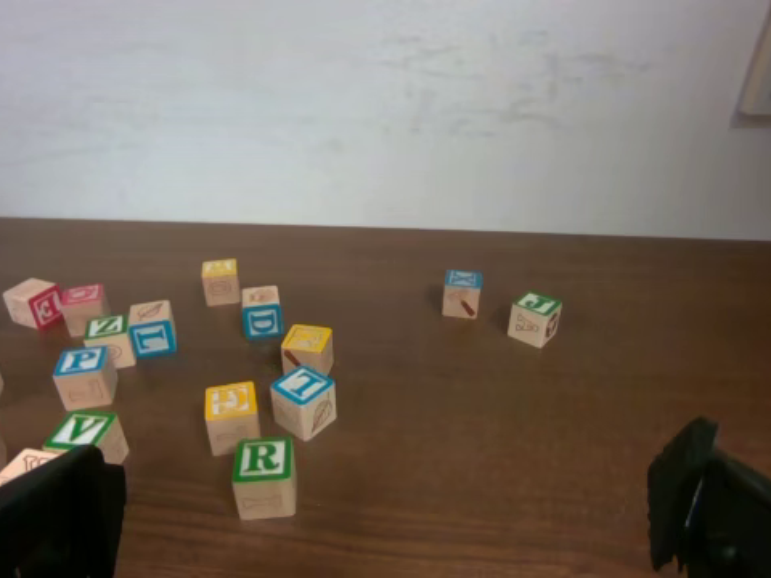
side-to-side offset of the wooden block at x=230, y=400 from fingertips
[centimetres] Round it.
Lining my fingers up with the wooden block at x=230, y=400 takes a sideways move of 8 centimetres left.
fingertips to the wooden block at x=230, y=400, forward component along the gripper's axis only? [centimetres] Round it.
In the gripper's forward direction, the gap from the tips to the wooden block at x=230, y=400 measures 19 centimetres.
